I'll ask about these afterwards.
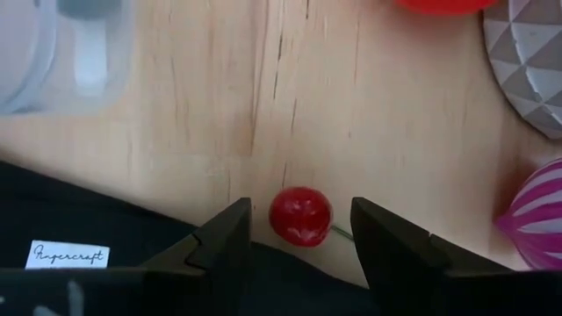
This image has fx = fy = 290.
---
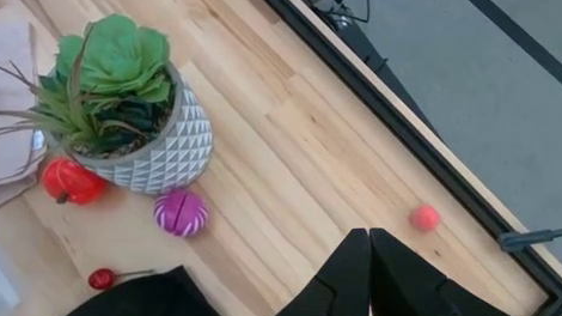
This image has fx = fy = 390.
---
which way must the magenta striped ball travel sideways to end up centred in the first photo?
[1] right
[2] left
[2] left
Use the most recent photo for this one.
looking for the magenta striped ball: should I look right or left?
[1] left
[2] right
[1] left
